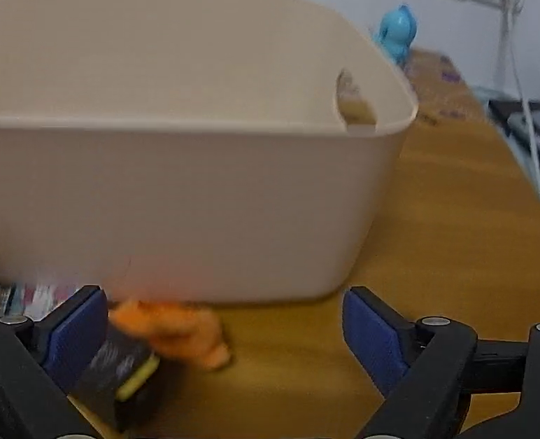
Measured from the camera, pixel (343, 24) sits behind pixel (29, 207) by 12.6 centimeters.
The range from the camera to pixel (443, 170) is 42.5 centimeters.
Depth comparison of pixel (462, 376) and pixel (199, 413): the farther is pixel (199, 413).
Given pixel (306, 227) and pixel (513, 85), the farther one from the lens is pixel (513, 85).
